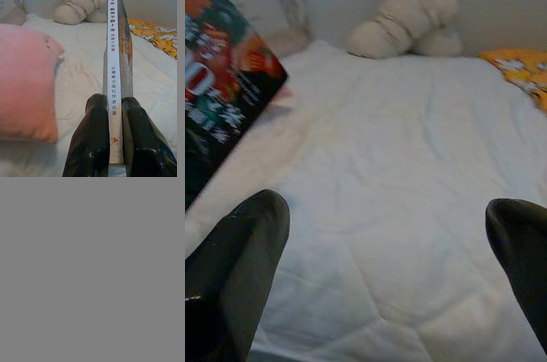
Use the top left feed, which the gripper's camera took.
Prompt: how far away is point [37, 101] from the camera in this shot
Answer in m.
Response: 0.274 m

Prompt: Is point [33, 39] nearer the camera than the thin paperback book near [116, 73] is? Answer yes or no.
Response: No

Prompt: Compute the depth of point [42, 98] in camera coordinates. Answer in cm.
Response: 28.2 cm

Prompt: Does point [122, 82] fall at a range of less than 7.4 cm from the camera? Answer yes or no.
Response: No

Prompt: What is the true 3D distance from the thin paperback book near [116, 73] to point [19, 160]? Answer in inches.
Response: 10.5 in

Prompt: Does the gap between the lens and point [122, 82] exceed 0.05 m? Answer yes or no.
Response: Yes

